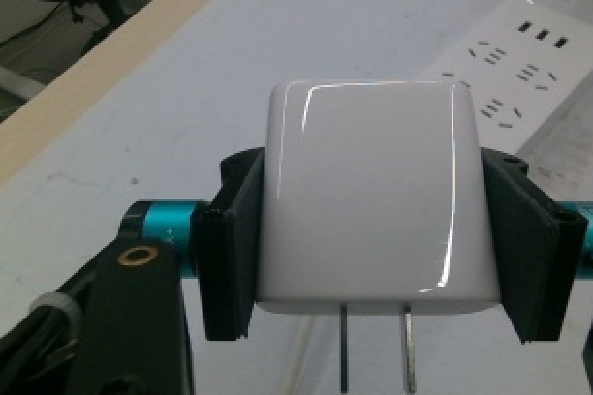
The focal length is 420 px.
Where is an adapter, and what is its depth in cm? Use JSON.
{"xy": [374, 233], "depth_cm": 9.1}
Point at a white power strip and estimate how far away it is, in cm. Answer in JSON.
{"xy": [526, 60], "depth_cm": 29.1}
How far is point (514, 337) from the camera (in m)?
0.220
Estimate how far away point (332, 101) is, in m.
0.103
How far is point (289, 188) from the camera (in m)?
0.095
